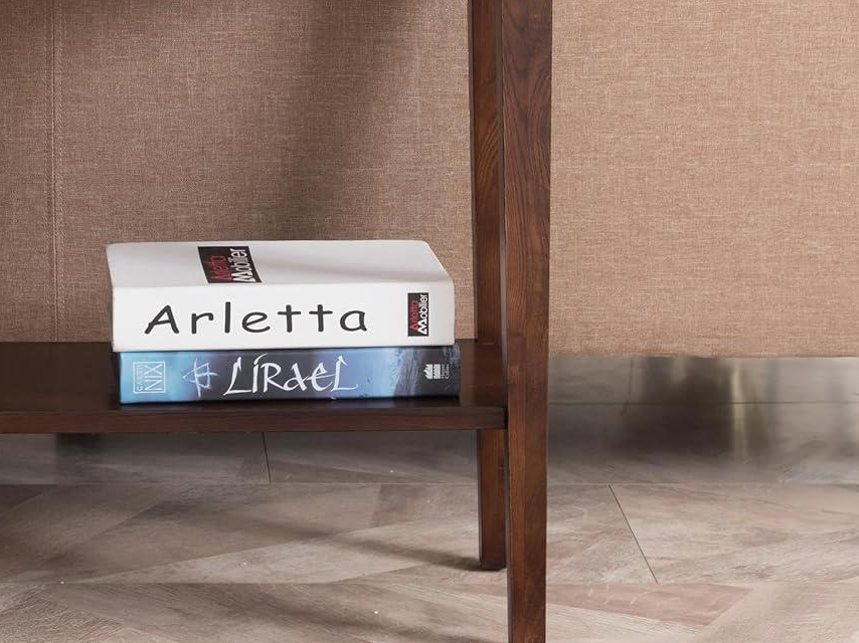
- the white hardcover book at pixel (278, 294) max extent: 0.8ft
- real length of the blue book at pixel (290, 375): 0.8ft
